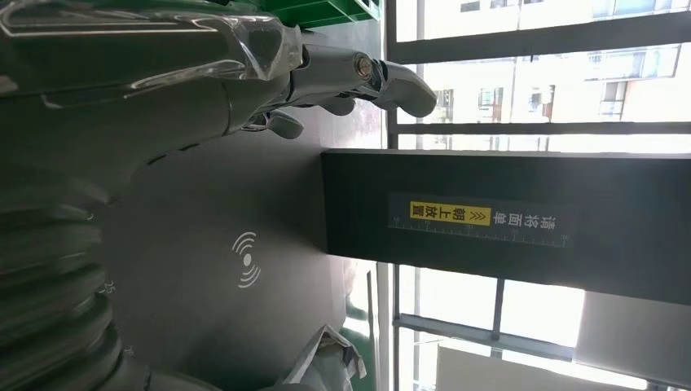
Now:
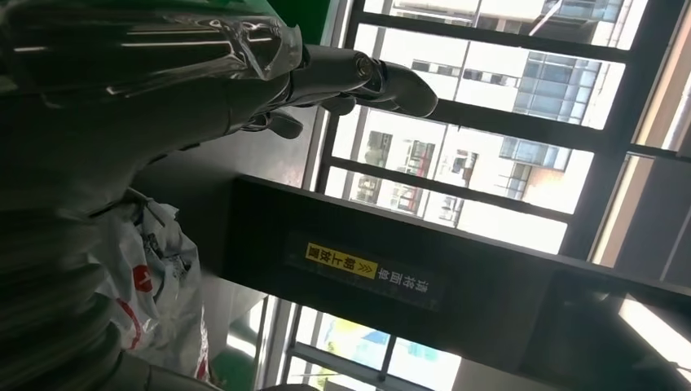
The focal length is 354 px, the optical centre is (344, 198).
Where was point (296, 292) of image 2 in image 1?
[408, 254]
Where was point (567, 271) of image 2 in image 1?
out of view
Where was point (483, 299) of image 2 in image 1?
[627, 223]
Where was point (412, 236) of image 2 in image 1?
[525, 170]
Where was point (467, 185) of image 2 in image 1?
[550, 120]
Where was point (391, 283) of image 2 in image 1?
[510, 226]
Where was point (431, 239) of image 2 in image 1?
[549, 169]
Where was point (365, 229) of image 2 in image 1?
[469, 174]
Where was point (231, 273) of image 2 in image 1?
[338, 248]
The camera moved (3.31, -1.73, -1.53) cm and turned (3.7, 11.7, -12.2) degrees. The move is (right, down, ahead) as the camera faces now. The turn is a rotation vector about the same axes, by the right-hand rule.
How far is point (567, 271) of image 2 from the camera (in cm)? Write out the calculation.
In image 1: out of view, so can't triangulate
Estimated depth: about 40.1 cm
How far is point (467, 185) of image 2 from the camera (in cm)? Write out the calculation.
In image 1: (550, 120)
Lens distortion: small
With the camera's turn undone = (550, 120) rotated by (-3.7, -11.7, 12.2) degrees = (470, 183)
Disparity in x = 470 - 467 = 3 px, too small to triangulate
Estimated depth: about 288.0 cm
